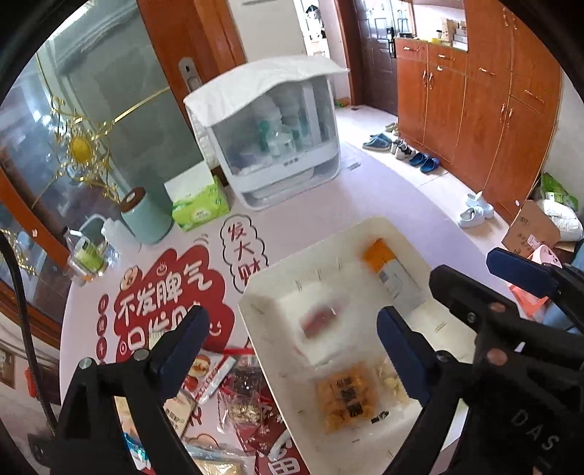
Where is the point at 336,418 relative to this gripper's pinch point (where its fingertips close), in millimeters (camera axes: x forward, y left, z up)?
(76, -55, -168)

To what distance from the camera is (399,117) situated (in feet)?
5.45

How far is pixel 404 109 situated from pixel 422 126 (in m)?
0.23

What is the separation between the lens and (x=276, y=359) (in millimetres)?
276

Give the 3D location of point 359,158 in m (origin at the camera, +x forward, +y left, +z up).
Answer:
(0.558, -0.189, 0.242)

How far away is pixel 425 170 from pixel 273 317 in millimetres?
1798

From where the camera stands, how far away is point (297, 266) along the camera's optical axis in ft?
1.06

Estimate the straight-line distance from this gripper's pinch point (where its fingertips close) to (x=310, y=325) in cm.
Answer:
21.7

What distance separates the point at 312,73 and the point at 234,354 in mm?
498

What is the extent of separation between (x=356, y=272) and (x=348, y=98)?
3.20 meters

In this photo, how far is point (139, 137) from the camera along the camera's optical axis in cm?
43.4

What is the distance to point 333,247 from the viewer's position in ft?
1.07

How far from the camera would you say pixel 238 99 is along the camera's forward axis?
304 mm

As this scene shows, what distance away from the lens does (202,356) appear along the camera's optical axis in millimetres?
285

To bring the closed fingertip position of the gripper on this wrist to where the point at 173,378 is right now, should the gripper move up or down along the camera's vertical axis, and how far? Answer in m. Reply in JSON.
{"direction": "down", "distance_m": 0.017}

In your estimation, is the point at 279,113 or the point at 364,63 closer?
the point at 279,113

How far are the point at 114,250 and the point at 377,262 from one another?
2.286ft

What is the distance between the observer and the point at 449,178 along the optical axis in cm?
143.6

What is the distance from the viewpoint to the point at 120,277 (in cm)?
49.1

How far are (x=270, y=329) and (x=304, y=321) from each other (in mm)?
54

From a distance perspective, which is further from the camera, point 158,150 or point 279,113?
point 158,150

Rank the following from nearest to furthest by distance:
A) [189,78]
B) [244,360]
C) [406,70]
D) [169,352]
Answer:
[169,352], [244,360], [189,78], [406,70]

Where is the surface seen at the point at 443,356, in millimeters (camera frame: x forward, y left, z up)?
(64, -59, -42)

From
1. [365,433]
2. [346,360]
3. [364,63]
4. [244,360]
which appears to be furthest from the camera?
[364,63]

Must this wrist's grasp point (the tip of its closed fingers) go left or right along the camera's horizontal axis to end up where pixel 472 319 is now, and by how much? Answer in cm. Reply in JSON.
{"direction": "right", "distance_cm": 7.7}

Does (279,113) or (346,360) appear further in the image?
(279,113)

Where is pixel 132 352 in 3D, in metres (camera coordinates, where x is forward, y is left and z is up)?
(0.351, 0.337, -0.224)
